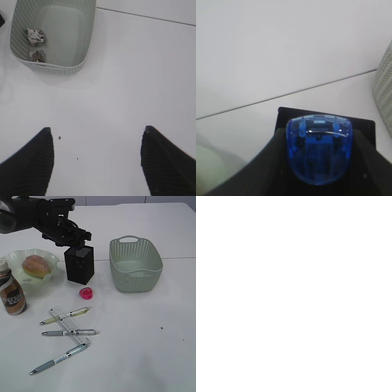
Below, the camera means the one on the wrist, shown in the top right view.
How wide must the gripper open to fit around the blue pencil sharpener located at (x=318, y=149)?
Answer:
3.3 centimetres
